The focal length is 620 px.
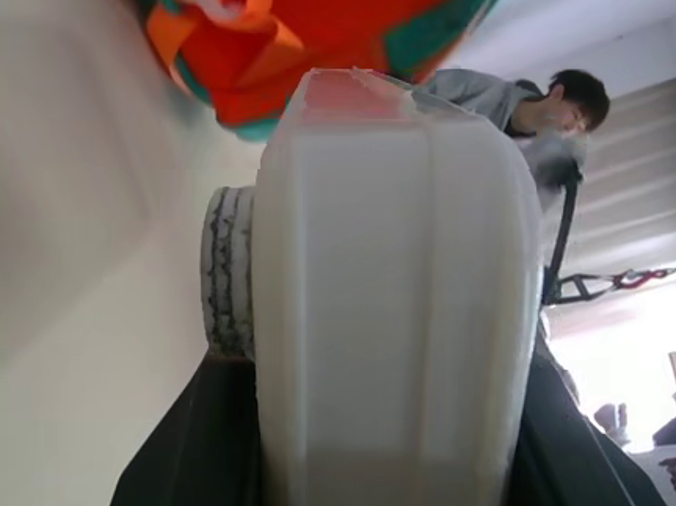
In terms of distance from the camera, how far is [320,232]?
55 millimetres

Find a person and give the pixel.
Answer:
(557, 99)

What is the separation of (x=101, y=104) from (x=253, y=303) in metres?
0.20

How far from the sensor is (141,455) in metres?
0.06

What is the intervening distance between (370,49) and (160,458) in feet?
0.72

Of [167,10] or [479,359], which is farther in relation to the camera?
[167,10]

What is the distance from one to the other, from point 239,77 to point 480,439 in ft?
0.73

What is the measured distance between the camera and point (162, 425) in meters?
0.06

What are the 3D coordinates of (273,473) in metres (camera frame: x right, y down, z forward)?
(-0.006, 0.022, 0.059)

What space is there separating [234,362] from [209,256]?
0.01 meters

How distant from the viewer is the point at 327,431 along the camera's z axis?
0.06 metres

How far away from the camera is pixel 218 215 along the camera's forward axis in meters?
0.07

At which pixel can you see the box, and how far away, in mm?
(381, 356), 56 mm

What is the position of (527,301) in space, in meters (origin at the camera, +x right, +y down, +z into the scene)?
(0.017, 0.004, 0.056)

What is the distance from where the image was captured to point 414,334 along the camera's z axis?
56mm

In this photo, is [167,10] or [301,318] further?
[167,10]

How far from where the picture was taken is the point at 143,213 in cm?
23.7

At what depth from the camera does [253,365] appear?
7.1cm
